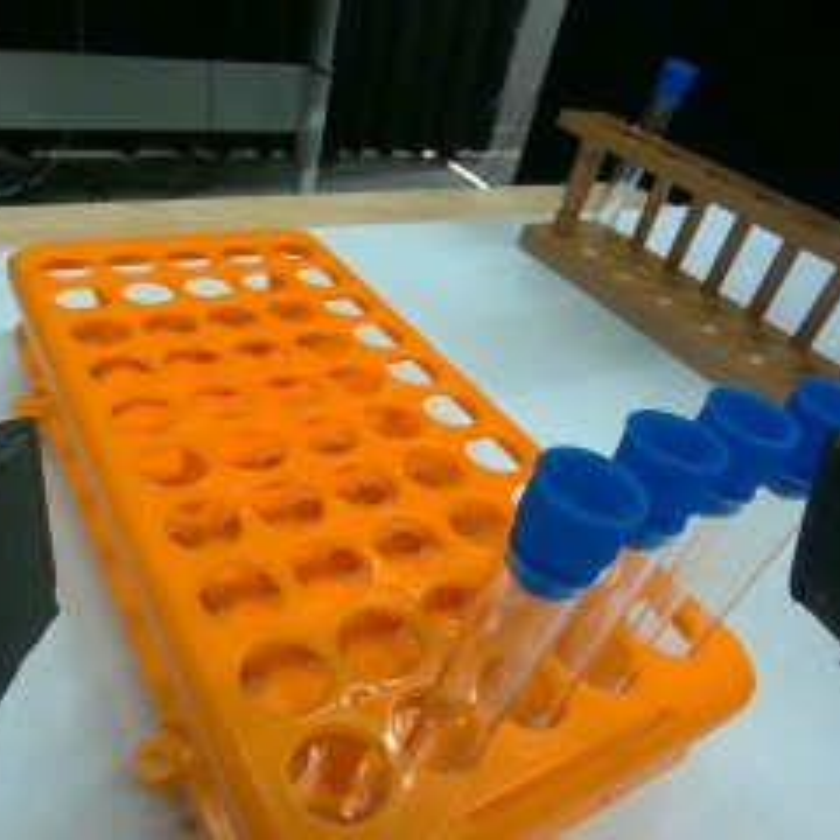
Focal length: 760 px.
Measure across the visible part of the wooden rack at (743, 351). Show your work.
Actual span ≈ 8.8 cm
Edge pixels: (712, 379), (793, 205)
Apparent span = √((793 - 712)² + (379 - 205)²) = 192 px
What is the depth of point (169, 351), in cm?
23.7
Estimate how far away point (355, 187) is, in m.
2.355
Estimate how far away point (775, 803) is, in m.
0.202
